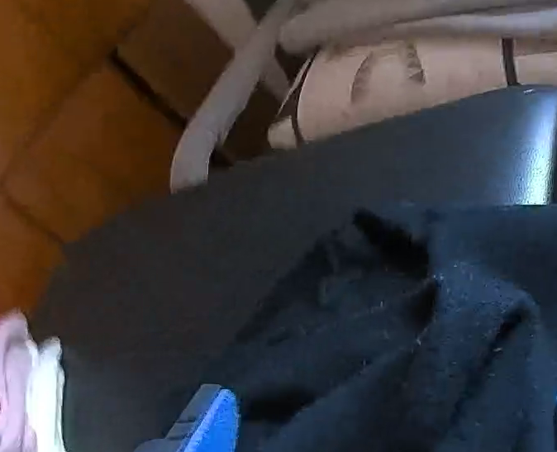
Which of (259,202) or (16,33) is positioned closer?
(259,202)

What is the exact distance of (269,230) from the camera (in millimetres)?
406

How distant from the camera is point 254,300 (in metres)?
0.36

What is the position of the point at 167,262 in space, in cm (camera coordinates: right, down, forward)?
(-11.6, 3.6, 51.5)

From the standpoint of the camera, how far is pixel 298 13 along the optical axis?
2.990 feet

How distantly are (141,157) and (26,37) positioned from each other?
43.0cm

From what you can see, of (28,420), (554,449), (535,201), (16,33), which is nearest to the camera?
(554,449)

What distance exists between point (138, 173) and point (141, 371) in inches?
33.73

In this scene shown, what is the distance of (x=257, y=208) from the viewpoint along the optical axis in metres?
0.44

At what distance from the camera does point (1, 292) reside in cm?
98.4

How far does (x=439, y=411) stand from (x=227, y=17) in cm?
142.5

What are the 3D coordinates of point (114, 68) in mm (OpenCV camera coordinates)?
(-430, -394, 1202)

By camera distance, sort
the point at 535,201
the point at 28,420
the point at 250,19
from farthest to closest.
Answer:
the point at 250,19, the point at 28,420, the point at 535,201

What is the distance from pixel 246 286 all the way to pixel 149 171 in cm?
91.6

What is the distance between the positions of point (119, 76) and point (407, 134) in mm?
1037

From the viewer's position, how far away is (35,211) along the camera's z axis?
1053 mm

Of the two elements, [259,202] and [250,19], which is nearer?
[259,202]

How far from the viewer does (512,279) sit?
0.19 metres

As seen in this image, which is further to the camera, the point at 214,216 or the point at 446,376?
the point at 214,216

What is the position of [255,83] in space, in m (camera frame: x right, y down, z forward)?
(-0.045, -0.240, 0.837)

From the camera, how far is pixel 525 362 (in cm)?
15.7

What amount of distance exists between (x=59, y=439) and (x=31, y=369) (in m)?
0.10

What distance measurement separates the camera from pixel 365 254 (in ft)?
0.90
